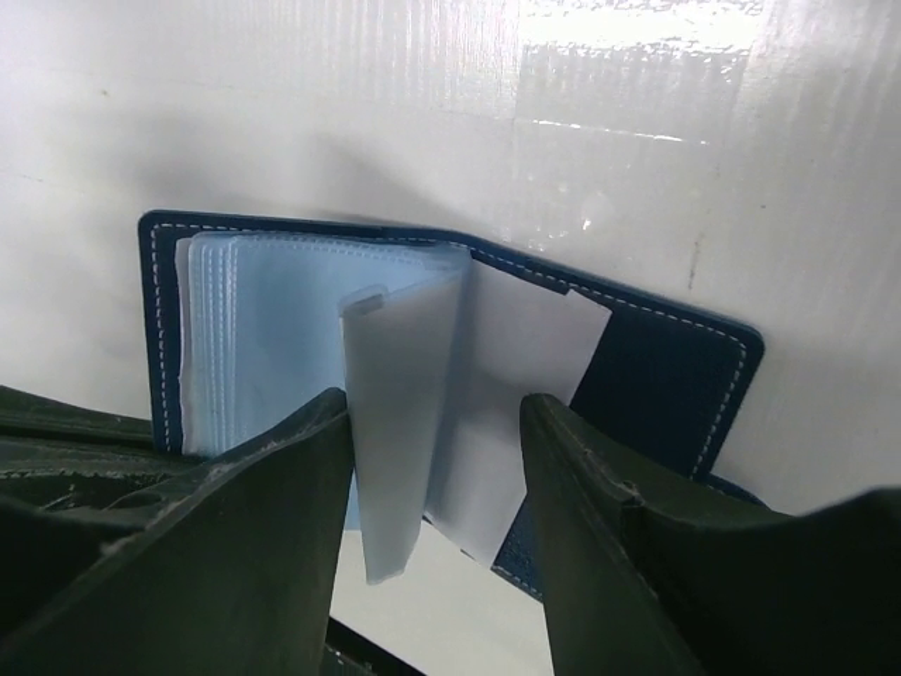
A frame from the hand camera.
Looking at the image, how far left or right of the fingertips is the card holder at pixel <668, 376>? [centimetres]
Right 5.7 centimetres
